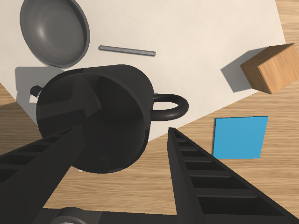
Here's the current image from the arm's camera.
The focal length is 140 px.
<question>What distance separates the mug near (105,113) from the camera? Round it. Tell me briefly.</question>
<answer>About 8 in.</answer>
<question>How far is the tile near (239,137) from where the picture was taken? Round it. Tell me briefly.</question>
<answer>Approximately 8 in.</answer>
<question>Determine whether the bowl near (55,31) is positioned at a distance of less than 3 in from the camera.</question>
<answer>No</answer>
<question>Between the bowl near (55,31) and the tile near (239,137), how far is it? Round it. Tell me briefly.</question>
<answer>About 11 in, straight-line.</answer>
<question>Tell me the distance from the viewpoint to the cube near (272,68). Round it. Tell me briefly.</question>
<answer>6 in, roughly.</answer>
